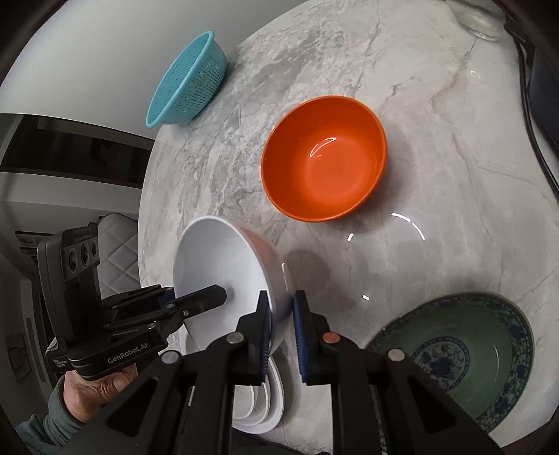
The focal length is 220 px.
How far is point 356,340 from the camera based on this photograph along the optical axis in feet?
0.56

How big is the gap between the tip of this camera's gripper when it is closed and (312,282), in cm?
7.8

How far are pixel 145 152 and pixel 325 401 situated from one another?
3.95 meters

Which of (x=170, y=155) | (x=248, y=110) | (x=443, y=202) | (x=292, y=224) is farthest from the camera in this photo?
(x=170, y=155)

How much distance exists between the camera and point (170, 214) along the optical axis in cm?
40.2

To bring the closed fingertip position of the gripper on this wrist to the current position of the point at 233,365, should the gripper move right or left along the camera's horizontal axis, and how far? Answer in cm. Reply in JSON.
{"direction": "left", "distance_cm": 1.8}

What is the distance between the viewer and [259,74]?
274 millimetres

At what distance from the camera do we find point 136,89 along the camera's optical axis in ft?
2.10

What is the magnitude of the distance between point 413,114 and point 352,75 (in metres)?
0.09

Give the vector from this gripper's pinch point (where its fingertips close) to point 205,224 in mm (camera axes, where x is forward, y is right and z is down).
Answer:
(11, -52, -48)

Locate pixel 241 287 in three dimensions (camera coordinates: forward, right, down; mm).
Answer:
(172, -31, 38)

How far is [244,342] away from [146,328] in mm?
84

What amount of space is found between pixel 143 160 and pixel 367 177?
12.863 feet

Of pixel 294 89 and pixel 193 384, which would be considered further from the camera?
pixel 294 89

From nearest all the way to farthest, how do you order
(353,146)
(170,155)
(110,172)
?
(353,146) → (170,155) → (110,172)

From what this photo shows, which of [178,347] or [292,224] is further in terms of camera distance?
[178,347]

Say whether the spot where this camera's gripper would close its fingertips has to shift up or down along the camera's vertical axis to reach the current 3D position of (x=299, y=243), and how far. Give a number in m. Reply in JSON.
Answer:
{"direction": "up", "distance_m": 0.034}

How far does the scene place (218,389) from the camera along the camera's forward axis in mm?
52

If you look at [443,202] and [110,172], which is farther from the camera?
[110,172]

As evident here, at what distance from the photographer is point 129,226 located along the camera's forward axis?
0.73m

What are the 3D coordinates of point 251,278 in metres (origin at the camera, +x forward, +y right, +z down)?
(0.167, -0.023, 0.030)

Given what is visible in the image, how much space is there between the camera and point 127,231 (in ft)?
2.38

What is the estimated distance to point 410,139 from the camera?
0.484 ft

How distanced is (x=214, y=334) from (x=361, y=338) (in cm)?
12.6

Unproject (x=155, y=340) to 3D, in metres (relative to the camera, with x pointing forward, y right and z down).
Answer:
(0.109, -0.079, 0.063)

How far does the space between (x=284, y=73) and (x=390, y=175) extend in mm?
220

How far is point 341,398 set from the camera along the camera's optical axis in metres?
0.05
